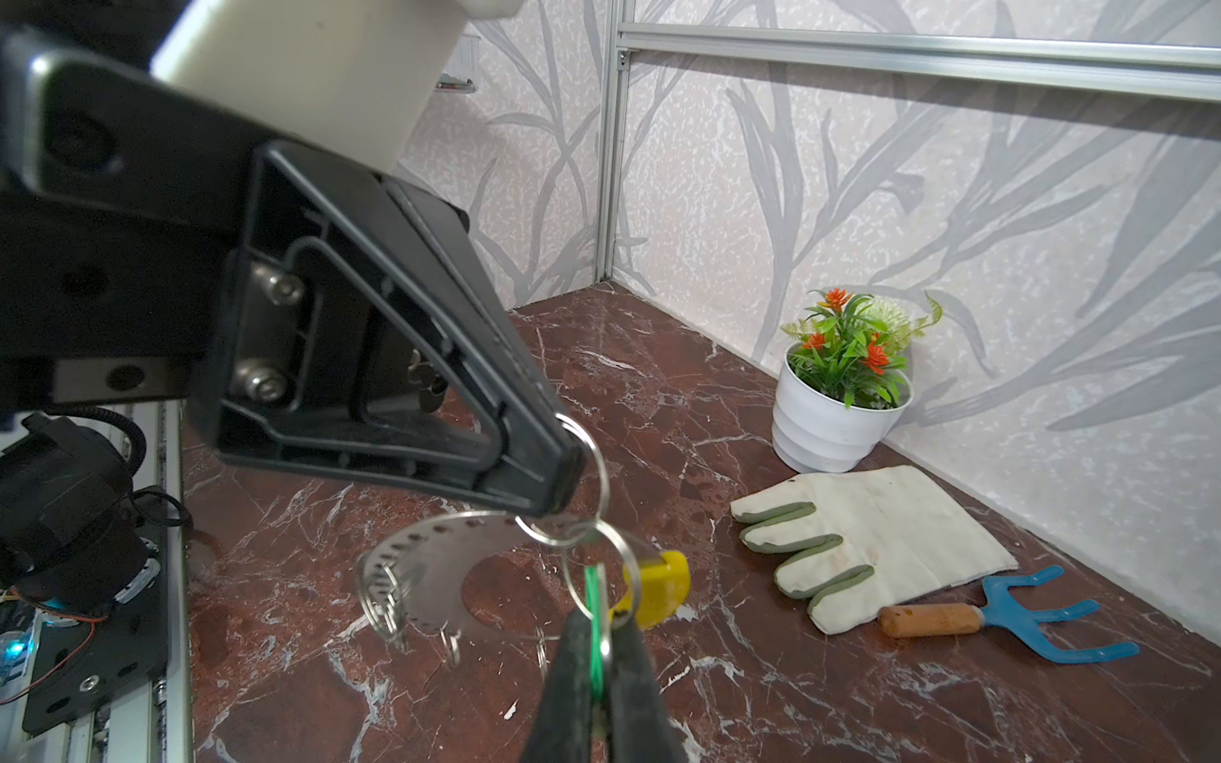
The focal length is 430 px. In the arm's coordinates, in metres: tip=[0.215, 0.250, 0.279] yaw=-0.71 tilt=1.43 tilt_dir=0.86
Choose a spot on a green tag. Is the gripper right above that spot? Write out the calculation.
Green tag: at (595, 663)
Spot straight below the gripper: below the image
Offset right in the image ≈ 0.000 m
Offset up in the image ≈ -0.012 m, ignoring height (the point only appears above the landing spot because of the viewpoint)
Image right, in the arm's axes = (cos(yaw), sin(yaw)) = (cos(-0.71), sin(-0.71)) = (0.758, -0.652)
Image up, in the arm's axes = (-sin(yaw), cos(yaw)) = (0.652, 0.758)
Move = offset right × image right + offset up × image up = 0.000 × (0.758, -0.652) + (-0.012) × (0.652, 0.758) = (-0.008, -0.009) m
Target = tip + move = (0.215, 0.250) + (-0.008, -0.009) = (0.207, 0.241) m
Length of the move = √((-0.008)² + (-0.009)²) = 0.012 m
Lined up (within 0.02 m)? 0.012 < 0.02, so yes
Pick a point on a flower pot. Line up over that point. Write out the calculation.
Flower pot: at (824, 435)
Spot straight below the gripper: below the image
Offset right in the image ≈ 0.259 m
Offset up in the image ≈ 0.297 m
Image right, in the arm's axes = (cos(yaw), sin(yaw)) = (cos(-0.71), sin(-0.71)) = (0.758, -0.652)
Image up, in the arm's axes = (-sin(yaw), cos(yaw)) = (0.652, 0.758)
Move = offset right × image right + offset up × image up = 0.259 × (0.758, -0.652) + 0.297 × (0.652, 0.758) = (0.390, 0.056) m
Target = tip + move = (0.215, 0.250) + (0.390, 0.056) = (0.605, 0.306) m
Length of the move = √(0.390² + 0.056²) = 0.394 m
Already lined up (within 0.02 m)? 0.394 ≥ 0.02, so no
